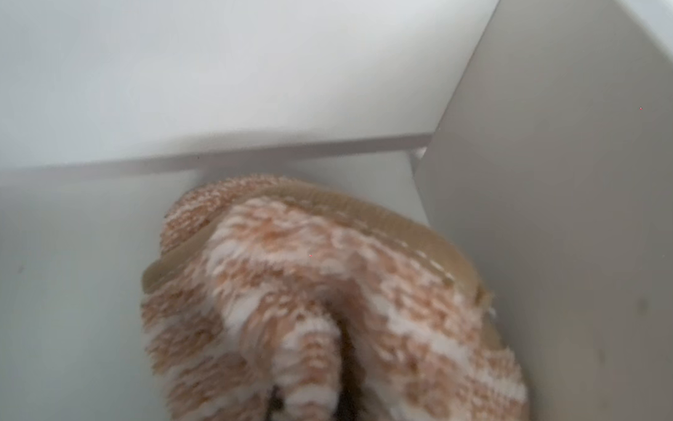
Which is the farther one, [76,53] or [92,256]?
[92,256]

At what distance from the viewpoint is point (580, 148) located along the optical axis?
0.324 ft

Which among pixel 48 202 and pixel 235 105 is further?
pixel 48 202

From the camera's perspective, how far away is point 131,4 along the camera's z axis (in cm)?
9.5

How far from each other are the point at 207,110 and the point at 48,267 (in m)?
0.079

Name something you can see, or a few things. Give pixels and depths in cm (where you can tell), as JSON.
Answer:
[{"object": "bookshelf", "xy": [109, 20], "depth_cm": 9.7}, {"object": "cloth", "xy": [366, 309]}, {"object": "divider", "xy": [620, 245], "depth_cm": 9.3}]

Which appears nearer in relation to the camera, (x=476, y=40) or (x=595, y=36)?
(x=595, y=36)

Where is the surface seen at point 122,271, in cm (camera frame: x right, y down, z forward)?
(-7.8, 2.0, 14.9)

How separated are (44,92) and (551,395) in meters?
0.159

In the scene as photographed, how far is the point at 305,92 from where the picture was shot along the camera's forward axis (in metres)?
0.133

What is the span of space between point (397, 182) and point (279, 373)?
12.2cm

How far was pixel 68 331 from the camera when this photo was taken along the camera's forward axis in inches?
5.44

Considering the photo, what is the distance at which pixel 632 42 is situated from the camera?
0.271 ft

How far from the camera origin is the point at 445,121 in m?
0.159

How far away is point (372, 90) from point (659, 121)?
80 millimetres

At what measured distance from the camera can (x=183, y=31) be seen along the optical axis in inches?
4.12

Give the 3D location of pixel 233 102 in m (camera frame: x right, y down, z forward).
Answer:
(-0.034, -0.033, 0.130)

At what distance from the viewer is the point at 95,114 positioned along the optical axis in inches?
4.75
